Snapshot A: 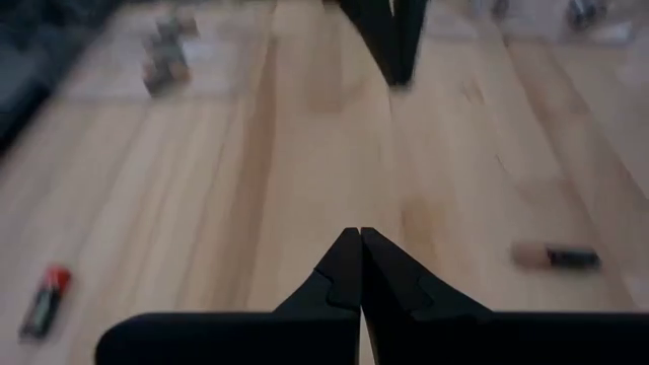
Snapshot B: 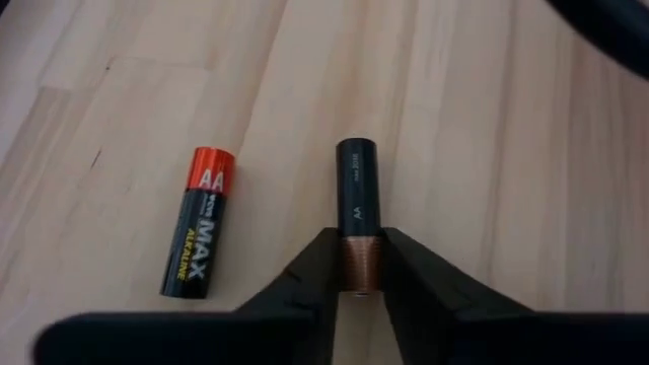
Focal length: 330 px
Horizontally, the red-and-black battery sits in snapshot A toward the left.
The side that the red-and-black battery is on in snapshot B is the left.
